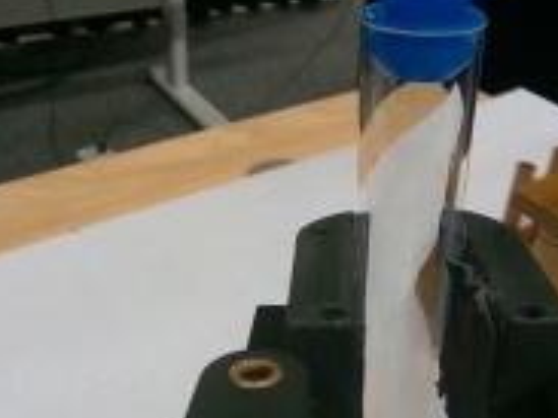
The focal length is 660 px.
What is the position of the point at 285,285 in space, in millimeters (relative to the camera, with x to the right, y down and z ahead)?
(4, 41, 349)

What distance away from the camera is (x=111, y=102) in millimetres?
1873

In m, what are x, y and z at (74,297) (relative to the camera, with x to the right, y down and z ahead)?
(-0.100, 0.044, 0.337)

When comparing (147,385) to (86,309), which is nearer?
(147,385)

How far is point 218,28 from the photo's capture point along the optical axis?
236.8 centimetres

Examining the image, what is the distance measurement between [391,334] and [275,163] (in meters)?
0.411

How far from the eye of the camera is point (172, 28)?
1798 mm

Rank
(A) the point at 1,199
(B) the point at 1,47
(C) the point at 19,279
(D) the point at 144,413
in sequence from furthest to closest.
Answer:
(B) the point at 1,47, (A) the point at 1,199, (C) the point at 19,279, (D) the point at 144,413

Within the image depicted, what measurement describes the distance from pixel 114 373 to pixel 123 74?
5.982 feet

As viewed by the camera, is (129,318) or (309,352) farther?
(129,318)

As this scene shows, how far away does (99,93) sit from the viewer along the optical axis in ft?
6.276

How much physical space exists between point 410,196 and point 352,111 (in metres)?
0.502

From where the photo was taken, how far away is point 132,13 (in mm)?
2242

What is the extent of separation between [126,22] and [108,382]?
2.121 metres

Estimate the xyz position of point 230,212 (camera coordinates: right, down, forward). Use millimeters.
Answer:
(-28, 2, 402)

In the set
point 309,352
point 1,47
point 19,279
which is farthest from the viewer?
point 1,47

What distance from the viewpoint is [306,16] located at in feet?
8.330

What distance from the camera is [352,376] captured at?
78mm

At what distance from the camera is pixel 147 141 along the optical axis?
1.717 meters

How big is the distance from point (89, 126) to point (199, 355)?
5.042 ft

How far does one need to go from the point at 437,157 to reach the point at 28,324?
0.289 m

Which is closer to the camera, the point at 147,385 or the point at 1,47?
the point at 147,385

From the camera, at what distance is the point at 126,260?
0.360 meters
